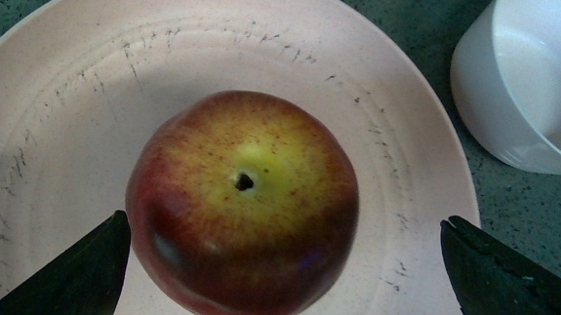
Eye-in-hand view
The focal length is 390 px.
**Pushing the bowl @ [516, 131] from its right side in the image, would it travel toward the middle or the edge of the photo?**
the middle

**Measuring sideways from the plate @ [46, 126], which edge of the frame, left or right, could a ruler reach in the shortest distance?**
left

